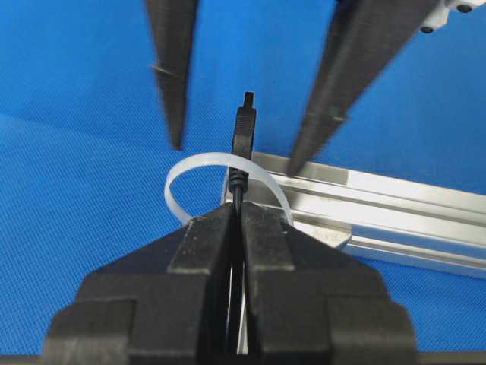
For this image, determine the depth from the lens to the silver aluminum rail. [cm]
21.8
